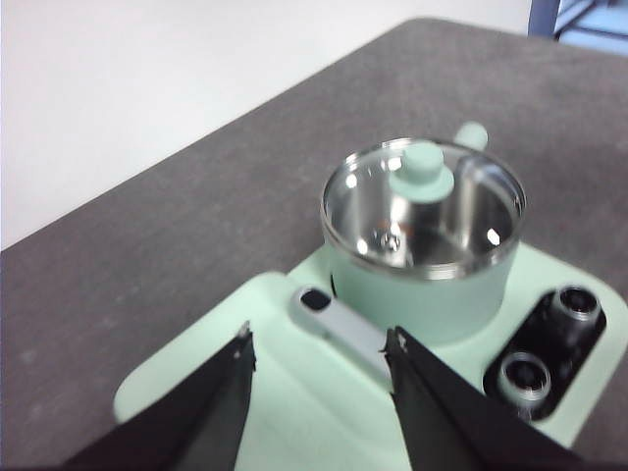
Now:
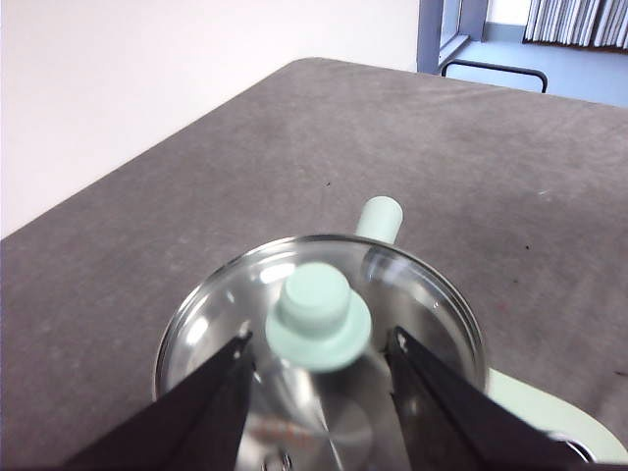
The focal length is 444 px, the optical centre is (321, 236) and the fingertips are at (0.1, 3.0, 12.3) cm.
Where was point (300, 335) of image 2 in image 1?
[409, 182]
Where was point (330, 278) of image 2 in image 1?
[433, 150]
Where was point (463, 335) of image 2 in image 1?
[514, 204]
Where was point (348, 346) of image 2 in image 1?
[437, 191]
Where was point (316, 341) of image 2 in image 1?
[418, 186]
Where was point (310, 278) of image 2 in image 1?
[420, 149]
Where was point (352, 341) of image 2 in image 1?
[440, 189]
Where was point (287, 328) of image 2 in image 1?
[402, 179]
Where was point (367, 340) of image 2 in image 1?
[449, 190]
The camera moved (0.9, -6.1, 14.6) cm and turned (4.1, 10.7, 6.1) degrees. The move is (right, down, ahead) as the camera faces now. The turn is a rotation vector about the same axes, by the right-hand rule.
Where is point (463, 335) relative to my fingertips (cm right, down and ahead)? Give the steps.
In image 1: (514, 204)
Lens distortion: small
With the camera's turn undone = (514, 204) rotated by (-4.1, -10.7, -6.1) degrees = (419, 222)
Disparity in y = 222 - 335 = -113 px
Pixels from centre = 222 - 236 = -14 px
Depth = (focal length · move down - pixels from centre · move ahead) / disparity = (444 · (-6.1) - (-14) · 14.6) / (-113) = (-2708.4 - (-204.4)) / (-113) = -2504 / (-113) = 22.2 cm
Right of the camera = (x - centre x) · depth / focal length = (463 - 321) · 22.2 / 444 = 7.1 cm
Down from the camera = (y - centre y) · depth / focal length = (335 - 236) · 22.2 / 444 = 4.9 cm
Offset = (right, down, depth) - fingertips = (7.1, 4.9, 22.2) - (0.1, 3.0, 12.3) = (7.0, 1.9, 9.9) cm
Between the fingers? no
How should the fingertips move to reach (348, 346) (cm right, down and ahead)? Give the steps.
In image 1: (437, 191)
Lens distortion: small
With the camera's turn undone = (437, 191) rotated by (-4.1, -10.7, -6.1) degrees = (348, 216)
Disparity in y = 216 - 346 = -130 px
Pixels from centre = 216 - 236 = -20 px
Depth = (focal length · move down - pixels from centre · move ahead) / disparity = (444 · (-6.1) - (-20) · 14.6) / (-130) = (-2708.4 - (-292)) / (-130) = -2416.4 / (-130) = 18.6 cm
Right of the camera = (x - centre x) · depth / focal length = (348 - 321) · 18.6 / 444 = 1.1 cm
Down from the camera = (y - centre y) · depth / focal length = (346 - 236) · 18.6 / 444 = 4.6 cm
Offset = (right, down, depth) - fingertips = (1.1, 4.6, 18.6) - (0.1, 3.0, 12.3) = (1.0, 1.6, 6.3) cm
Between the fingers? no
